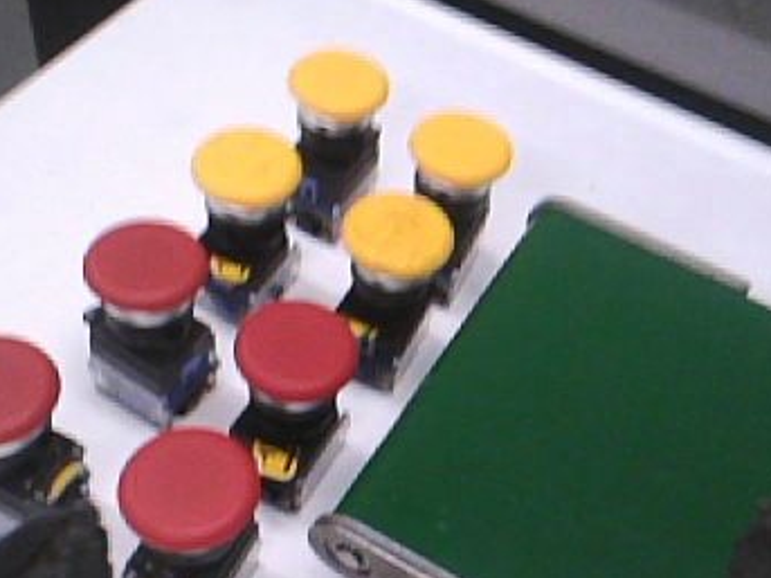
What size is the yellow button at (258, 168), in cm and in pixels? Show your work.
Real size ≈ 3.8 cm
Opposite edges: (193, 161), (303, 174)
Apparent size = √((303 - 193)² + (174 - 161)²) = 111 px
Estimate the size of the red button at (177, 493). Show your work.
Real size ≈ 3.7 cm
Opposite edges: (122, 512), (254, 468)
Apparent size = √((254 - 122)² + (512 - 468)²) = 139 px
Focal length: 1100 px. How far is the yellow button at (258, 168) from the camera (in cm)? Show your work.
Depth = focal length · real size / apparent size = 1100 · 3.8 / 111 = 37.7 cm
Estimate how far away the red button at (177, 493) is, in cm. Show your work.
Depth = focal length · real size / apparent size = 1100 · 3.7 / 139 = 29.3 cm
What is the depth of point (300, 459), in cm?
36.1
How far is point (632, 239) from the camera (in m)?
0.39
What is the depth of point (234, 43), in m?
0.53
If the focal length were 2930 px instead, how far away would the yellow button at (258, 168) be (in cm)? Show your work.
Depth = focal length · real size / apparent size = 2930 · 3.8 / 111 = 100.3 cm
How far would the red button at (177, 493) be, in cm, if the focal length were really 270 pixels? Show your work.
Depth = focal length · real size / apparent size = 270 · 3.7 / 139 = 7.2 cm
